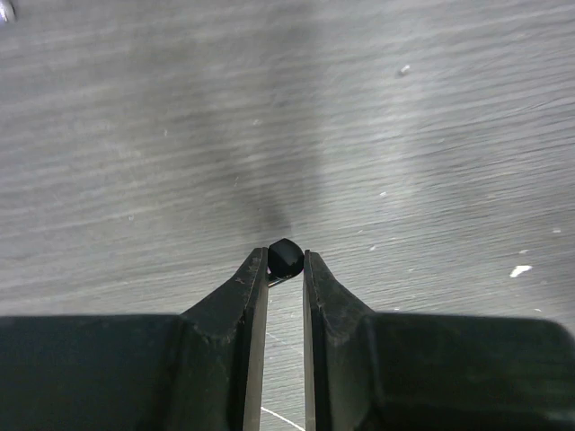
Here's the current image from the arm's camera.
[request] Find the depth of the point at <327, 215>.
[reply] 0.162 meters.
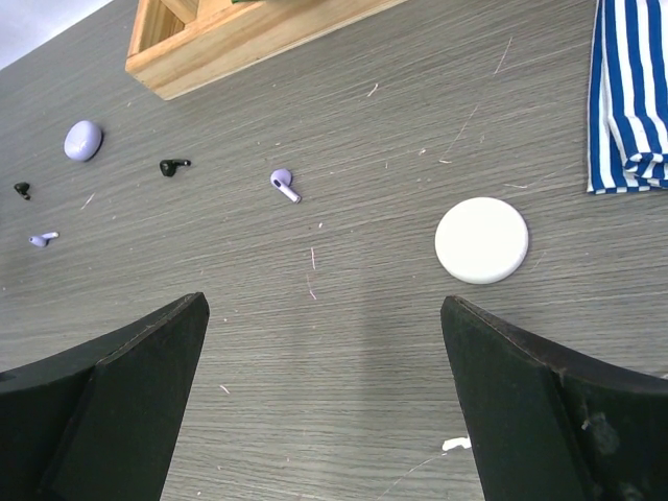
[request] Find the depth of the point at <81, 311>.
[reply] 0.402 meters.
